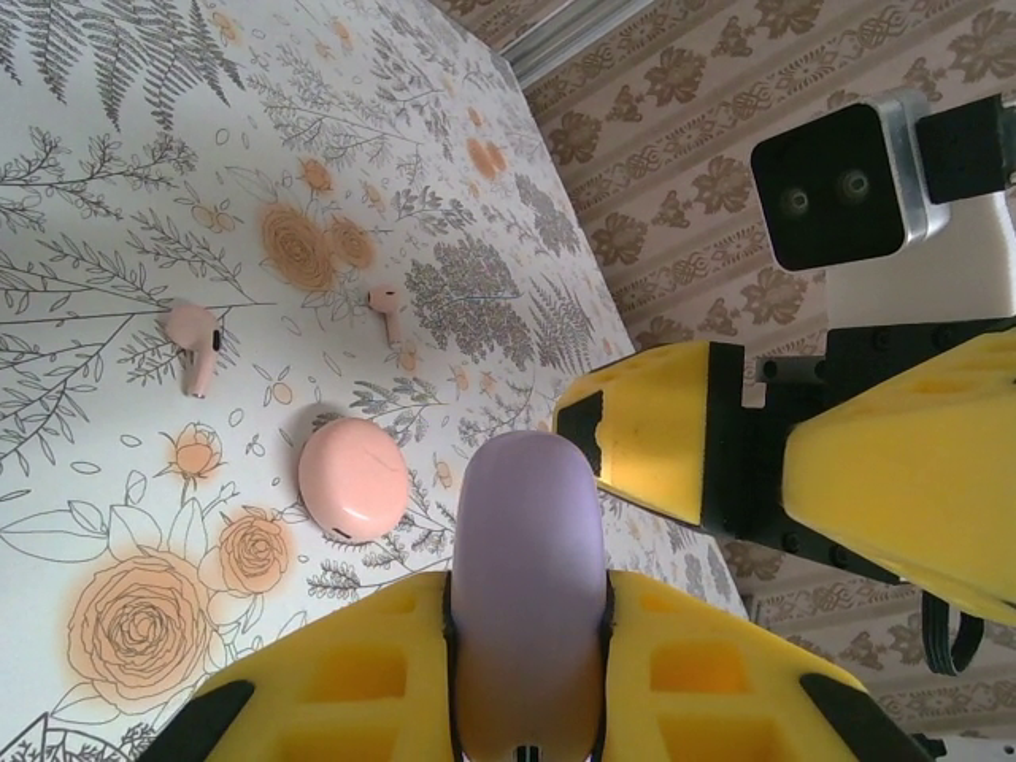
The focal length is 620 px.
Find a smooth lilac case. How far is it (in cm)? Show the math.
Location: (527, 524)
Edges: (451, 596), (607, 596)
Size in the image = 607 - 451 = 156 px
Real size ≈ 1.9 cm
Depth = focal length · real size / size in the image = 620 · 1.9 / 156 = 7.6 cm
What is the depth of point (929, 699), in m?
0.689
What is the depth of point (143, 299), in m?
0.210
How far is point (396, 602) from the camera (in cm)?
8.0
